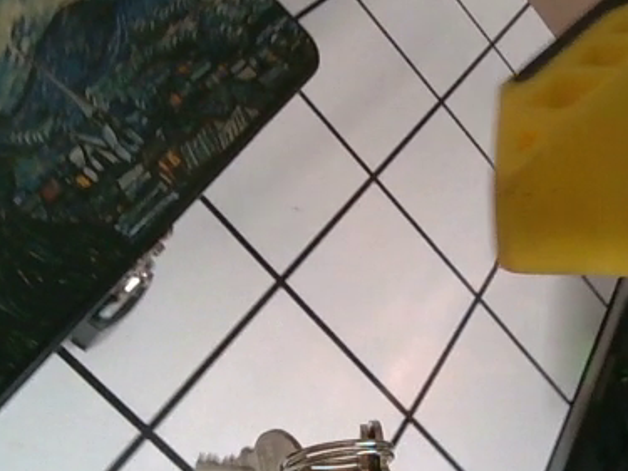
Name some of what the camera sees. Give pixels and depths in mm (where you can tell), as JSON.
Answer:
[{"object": "painted box", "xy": [9, 160], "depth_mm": 196}, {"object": "small metal fitting", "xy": [123, 295]}, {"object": "small silvery key", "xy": [265, 468]}]

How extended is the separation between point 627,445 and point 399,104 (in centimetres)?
26.8

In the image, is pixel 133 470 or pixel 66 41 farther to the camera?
pixel 133 470

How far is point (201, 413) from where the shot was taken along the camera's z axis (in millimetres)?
287

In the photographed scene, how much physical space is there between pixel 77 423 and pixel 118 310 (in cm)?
5.4

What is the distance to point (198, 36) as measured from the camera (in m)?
0.251

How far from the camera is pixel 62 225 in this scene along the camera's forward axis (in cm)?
19.7

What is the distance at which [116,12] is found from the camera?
9.24 inches

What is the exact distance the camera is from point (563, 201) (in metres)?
0.104

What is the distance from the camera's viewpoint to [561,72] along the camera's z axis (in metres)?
0.116

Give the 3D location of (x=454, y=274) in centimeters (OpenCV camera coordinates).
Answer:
(8.7, 2.4, 40.6)

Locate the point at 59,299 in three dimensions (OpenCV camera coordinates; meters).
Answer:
(-0.071, 0.018, 0.189)

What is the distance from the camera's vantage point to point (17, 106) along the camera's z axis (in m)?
0.203

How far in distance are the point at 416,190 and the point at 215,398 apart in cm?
19.0

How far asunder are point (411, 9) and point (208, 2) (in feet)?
0.842

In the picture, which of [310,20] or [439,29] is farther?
[439,29]

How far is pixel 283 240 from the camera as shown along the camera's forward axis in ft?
1.132

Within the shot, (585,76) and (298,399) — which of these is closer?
(585,76)
